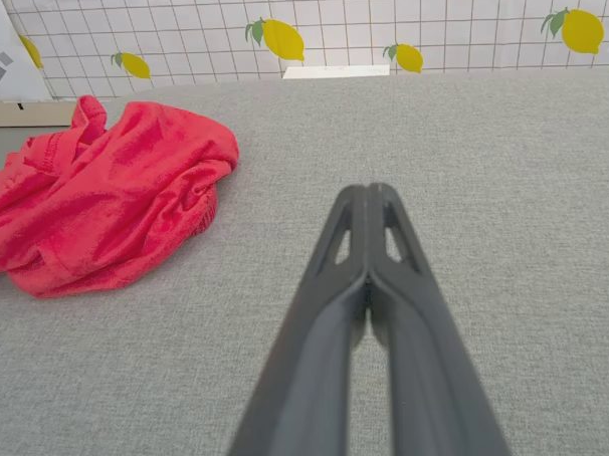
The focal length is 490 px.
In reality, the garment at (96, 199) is 0.155 m wide.
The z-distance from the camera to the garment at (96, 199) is 0.278 m.
